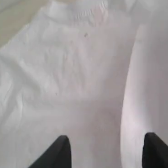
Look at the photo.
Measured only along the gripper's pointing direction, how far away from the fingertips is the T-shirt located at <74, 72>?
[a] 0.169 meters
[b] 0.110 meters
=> a
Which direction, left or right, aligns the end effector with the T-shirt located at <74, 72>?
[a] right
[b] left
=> b
